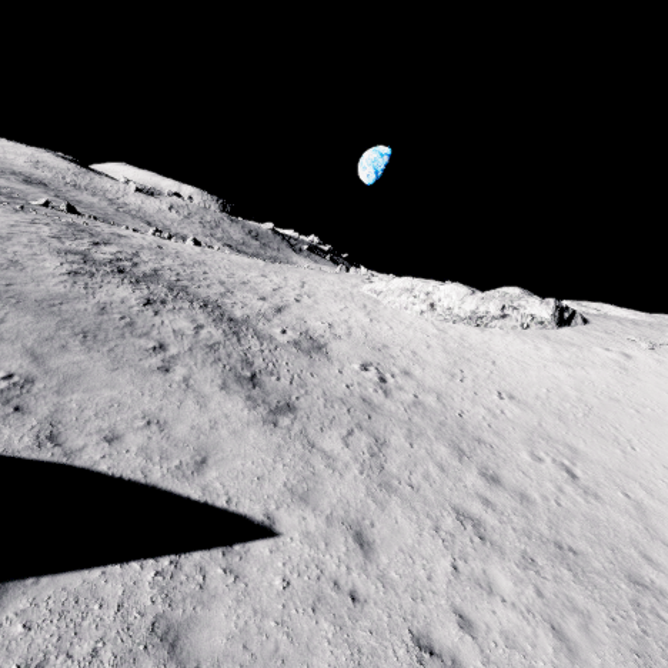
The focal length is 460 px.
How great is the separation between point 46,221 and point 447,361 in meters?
30.7

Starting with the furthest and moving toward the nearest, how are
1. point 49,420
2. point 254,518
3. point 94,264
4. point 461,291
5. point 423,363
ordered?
1. point 461,291
2. point 94,264
3. point 423,363
4. point 49,420
5. point 254,518

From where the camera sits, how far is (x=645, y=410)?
18245 millimetres

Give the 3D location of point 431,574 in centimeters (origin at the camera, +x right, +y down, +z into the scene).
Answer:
(198, 484, 875)

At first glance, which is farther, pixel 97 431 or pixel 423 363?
pixel 423 363

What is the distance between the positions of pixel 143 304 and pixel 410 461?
1303 centimetres

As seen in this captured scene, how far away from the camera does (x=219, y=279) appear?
30.6 m

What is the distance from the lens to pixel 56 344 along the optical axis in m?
13.7

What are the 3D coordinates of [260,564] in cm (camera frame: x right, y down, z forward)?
(-129, 414, 806)

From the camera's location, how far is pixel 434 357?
2229 centimetres

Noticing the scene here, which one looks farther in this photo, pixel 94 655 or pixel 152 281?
pixel 152 281

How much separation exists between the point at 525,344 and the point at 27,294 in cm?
2353

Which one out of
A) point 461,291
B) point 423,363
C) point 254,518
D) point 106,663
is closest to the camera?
point 106,663

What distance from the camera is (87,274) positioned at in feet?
70.0

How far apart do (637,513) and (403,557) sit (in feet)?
25.6

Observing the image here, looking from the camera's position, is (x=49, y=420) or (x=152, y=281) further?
(x=152, y=281)

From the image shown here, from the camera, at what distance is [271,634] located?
678 cm

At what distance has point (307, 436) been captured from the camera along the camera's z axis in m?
12.8

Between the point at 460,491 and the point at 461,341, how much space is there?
14.7 meters

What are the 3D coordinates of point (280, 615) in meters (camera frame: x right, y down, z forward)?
(-0.84, 4.52, 7.14)

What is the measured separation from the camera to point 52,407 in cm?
1089

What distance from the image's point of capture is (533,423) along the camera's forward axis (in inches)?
652

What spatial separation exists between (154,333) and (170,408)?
216 inches
